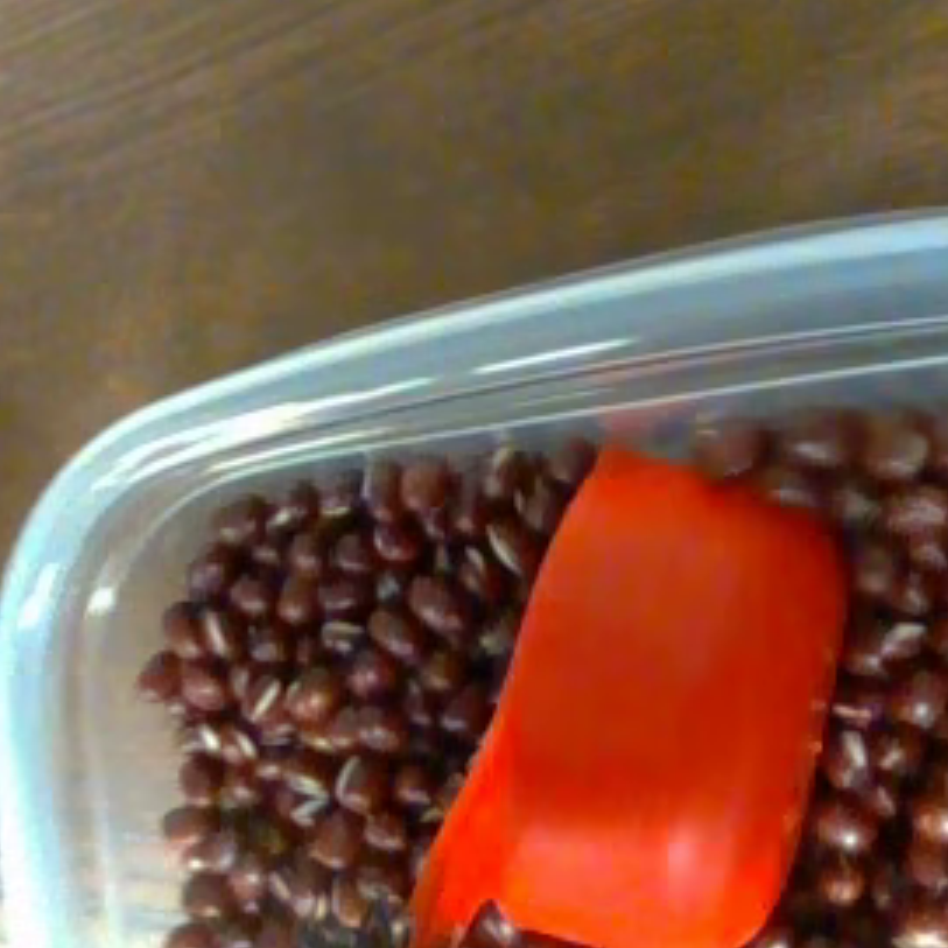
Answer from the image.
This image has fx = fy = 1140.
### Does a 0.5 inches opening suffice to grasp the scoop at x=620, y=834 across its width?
no

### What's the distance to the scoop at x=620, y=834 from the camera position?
10.4 centimeters

